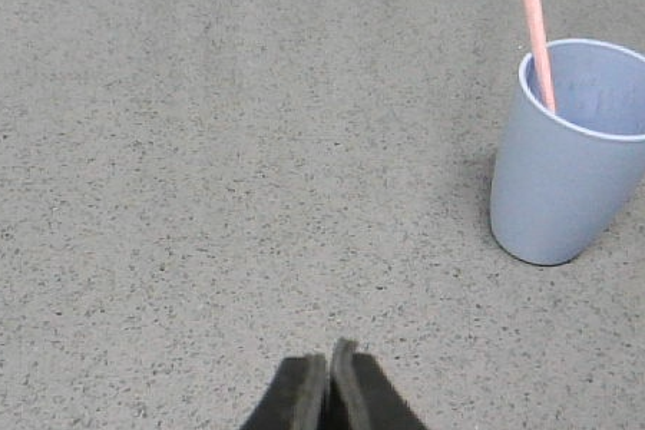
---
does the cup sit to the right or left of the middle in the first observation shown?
right

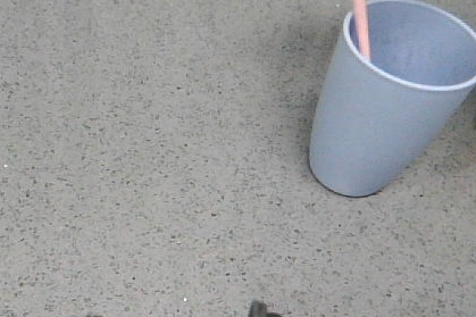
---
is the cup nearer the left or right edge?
right

